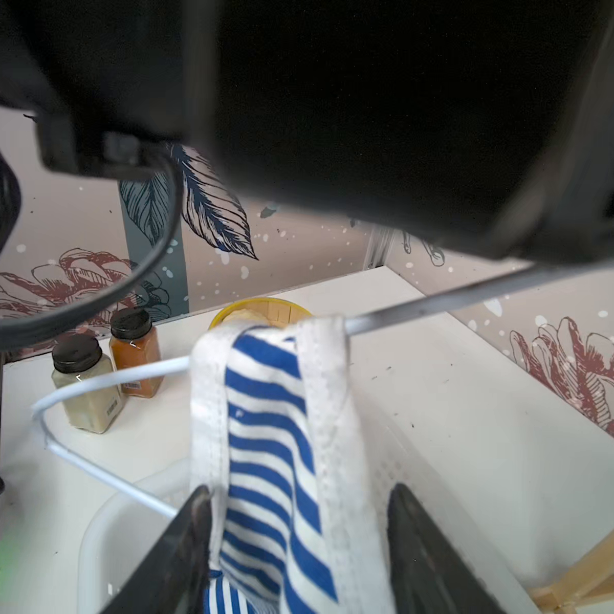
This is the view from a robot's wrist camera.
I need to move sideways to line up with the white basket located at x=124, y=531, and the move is one hundred twenty-three millimetres left.
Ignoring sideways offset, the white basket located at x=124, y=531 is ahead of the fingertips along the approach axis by eighty-five millimetres.
